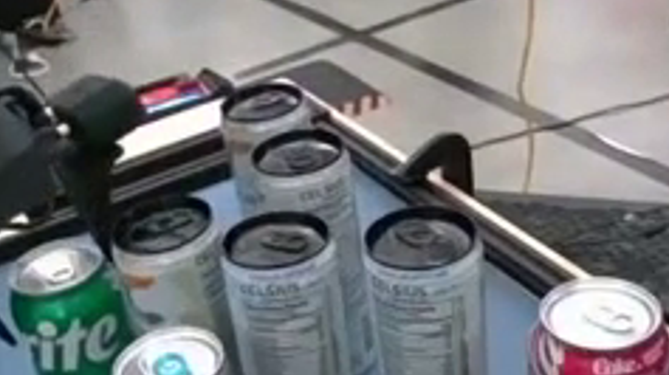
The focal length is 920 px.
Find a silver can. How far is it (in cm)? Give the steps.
Position in the image: (424, 257)
Edge pixels: (376, 321), (485, 305)
Size in the image = √((485 - 376)² + (321 - 305)²) = 110 px
True size ≈ 5.2 cm
Depth = focal length × true size / size in the image = 920 × 5.2 / 110 = 43.5 cm
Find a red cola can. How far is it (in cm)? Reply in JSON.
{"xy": [602, 348], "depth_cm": 40.1}
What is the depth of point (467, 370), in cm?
45.1
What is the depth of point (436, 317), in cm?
42.5
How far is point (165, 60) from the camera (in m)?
3.553
